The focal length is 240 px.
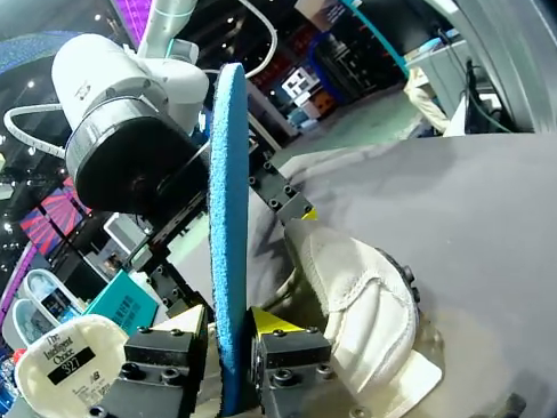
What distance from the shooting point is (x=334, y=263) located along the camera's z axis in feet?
0.310

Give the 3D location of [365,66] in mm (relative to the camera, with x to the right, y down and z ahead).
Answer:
(1881, -2845, 4069)

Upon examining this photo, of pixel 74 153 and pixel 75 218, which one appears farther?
pixel 75 218

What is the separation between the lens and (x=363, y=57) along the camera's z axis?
3.951 meters

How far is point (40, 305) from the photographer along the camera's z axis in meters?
3.246

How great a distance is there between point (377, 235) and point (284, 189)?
14.4cm

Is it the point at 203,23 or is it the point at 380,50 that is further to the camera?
the point at 203,23

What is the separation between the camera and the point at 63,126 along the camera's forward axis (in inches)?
164.05

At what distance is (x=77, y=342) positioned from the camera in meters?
0.090

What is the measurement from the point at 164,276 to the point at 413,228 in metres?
0.225

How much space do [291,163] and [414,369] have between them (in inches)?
29.22

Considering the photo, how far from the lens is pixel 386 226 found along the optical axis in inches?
9.64

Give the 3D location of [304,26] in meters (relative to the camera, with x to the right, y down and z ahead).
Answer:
(0.897, -4.735, 4.998)

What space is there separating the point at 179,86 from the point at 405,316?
1.046ft

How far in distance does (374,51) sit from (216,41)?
182.40 inches

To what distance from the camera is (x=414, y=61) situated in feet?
2.642

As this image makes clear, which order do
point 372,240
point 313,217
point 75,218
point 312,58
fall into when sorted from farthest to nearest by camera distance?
point 75,218, point 312,58, point 372,240, point 313,217

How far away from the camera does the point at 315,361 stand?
7.3 centimetres

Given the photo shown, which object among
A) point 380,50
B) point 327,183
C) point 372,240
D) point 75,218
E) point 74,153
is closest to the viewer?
point 74,153

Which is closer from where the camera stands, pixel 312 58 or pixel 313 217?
pixel 313 217

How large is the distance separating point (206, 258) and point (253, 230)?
0.615 ft

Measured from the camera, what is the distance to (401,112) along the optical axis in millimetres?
2599

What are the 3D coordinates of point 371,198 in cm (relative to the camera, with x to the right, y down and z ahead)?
(12.6, -1.5, 30.9)
